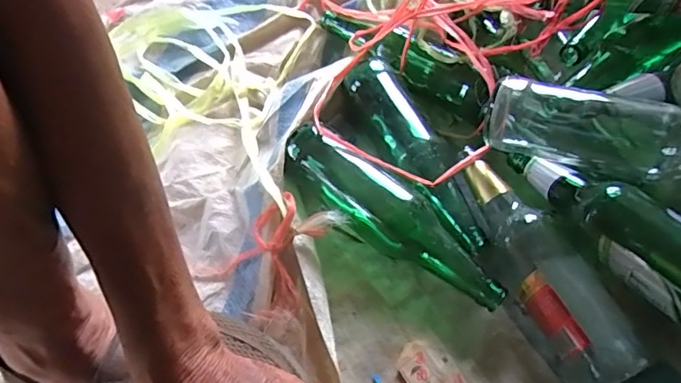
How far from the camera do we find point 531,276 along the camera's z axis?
0.430 metres

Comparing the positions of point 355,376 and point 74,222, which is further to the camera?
point 355,376

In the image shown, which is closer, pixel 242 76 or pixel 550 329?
pixel 550 329

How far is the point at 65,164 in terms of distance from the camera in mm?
290

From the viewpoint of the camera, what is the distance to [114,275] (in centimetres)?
32.1

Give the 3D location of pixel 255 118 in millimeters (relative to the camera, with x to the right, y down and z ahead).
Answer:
(-101, -88, 636)

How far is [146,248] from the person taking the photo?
313 mm

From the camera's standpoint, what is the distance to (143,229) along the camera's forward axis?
0.311 metres

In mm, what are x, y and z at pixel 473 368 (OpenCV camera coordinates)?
(117, 155, 440)

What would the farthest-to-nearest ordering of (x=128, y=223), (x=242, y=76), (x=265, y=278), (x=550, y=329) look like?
(x=242, y=76), (x=265, y=278), (x=550, y=329), (x=128, y=223)

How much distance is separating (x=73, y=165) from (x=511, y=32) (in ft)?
1.674

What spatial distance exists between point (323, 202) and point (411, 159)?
0.102 metres

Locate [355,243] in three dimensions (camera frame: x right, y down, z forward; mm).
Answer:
(16, 54, 533)

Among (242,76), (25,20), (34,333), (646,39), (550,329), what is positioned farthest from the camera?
(242,76)

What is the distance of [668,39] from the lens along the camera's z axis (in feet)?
1.851

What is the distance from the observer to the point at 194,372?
0.334 metres

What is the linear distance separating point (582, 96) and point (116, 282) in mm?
400

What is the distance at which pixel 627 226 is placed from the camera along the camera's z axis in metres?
0.433

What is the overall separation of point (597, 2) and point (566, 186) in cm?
19.9

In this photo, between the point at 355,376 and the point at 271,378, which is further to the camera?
the point at 355,376

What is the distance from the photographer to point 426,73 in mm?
644

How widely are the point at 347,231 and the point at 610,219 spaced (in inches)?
9.89

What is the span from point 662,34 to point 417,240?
36.5 cm
